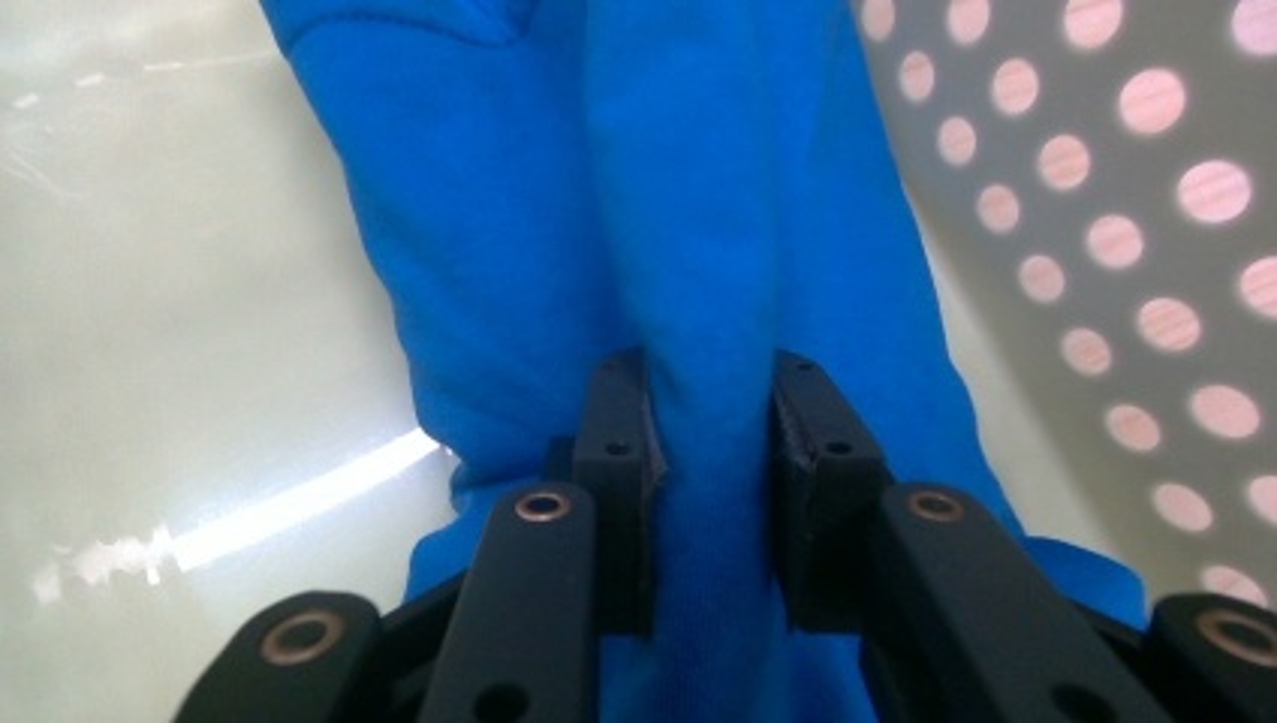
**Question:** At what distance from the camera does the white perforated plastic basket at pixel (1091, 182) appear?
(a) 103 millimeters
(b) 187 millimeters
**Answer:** a

